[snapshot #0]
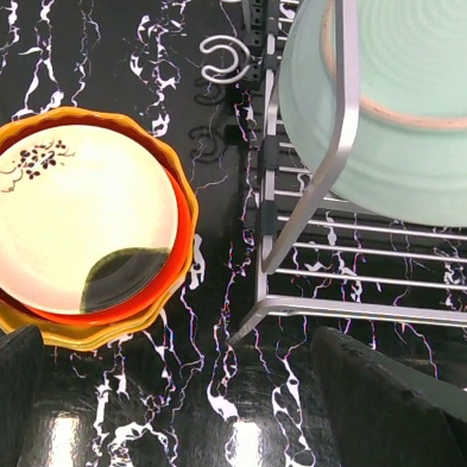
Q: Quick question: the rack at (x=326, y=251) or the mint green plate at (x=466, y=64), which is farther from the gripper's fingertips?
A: the rack
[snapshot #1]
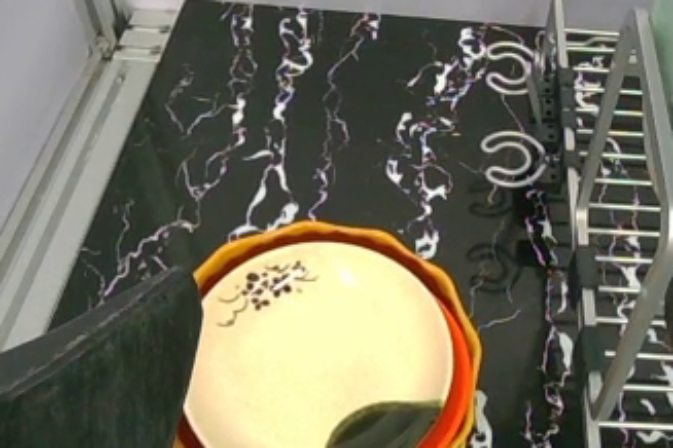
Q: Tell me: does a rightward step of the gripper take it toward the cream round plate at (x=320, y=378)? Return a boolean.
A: false
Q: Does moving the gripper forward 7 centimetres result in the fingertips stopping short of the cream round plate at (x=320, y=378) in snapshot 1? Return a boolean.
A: true
